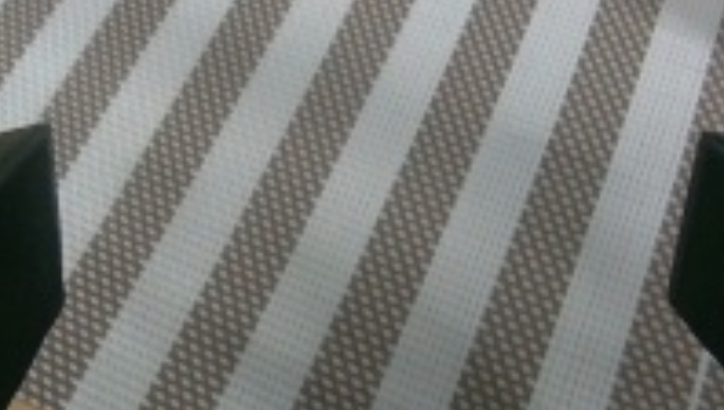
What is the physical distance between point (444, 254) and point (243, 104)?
0.047 meters

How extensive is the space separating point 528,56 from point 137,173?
0.256 ft

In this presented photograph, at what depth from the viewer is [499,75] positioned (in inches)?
6.05

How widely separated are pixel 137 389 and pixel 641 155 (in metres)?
0.097

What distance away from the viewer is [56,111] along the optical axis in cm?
15.0

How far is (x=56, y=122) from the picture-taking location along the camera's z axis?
0.489ft

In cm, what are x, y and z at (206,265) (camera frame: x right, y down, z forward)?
(-2.8, 1.0, 14.0)

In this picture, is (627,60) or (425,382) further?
(627,60)

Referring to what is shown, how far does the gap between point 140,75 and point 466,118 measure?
6.4cm

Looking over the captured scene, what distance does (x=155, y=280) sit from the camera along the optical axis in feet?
0.454

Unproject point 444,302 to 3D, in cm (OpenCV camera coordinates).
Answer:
(1.3, 1.6, 13.8)

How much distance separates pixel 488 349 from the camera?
13.5 cm

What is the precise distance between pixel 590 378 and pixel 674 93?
5.6 cm

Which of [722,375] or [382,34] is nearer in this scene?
[722,375]

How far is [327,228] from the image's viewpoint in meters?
0.142

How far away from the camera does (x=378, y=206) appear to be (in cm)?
14.4

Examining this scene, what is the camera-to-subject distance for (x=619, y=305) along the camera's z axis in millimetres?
138

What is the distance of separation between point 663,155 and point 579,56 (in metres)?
0.024

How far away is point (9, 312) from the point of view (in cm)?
7.7

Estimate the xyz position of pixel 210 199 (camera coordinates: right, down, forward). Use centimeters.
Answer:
(-2.8, -0.1, 14.4)
